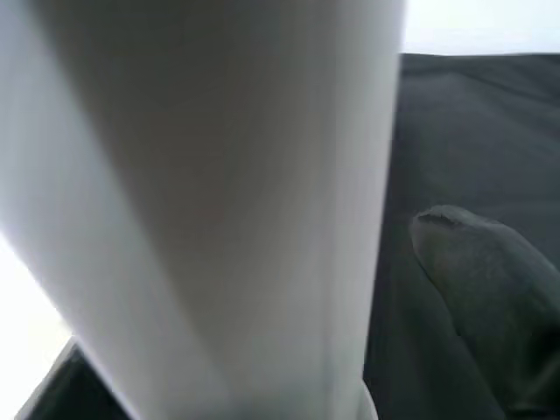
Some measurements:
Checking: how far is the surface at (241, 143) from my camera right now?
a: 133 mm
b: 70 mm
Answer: b
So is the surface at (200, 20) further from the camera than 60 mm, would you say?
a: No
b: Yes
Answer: a
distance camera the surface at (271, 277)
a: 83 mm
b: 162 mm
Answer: a
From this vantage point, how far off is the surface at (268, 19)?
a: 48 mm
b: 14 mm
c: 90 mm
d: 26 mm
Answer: a
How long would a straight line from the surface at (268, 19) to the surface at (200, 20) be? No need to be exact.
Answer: 10 mm
